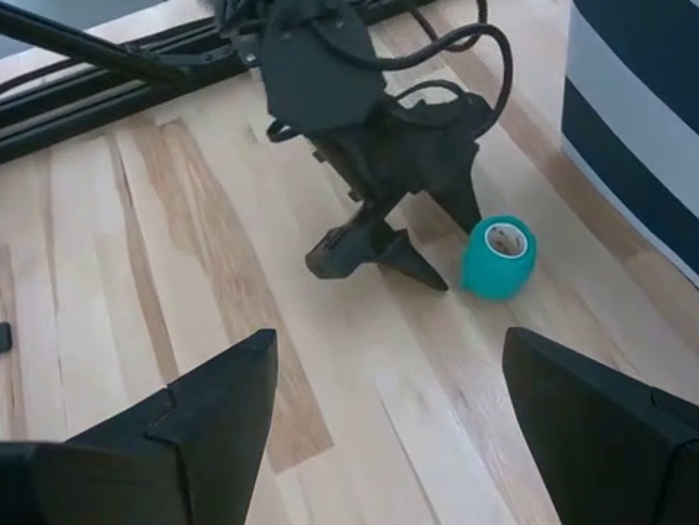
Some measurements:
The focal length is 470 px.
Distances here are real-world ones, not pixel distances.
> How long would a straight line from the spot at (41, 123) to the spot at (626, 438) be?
Somewhere around 59.2cm.
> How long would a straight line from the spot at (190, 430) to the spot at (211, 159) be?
Somewhere around 44.5cm.
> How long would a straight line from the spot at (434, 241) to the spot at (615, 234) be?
Somewhere around 15.0cm.
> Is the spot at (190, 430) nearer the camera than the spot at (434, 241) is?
yes
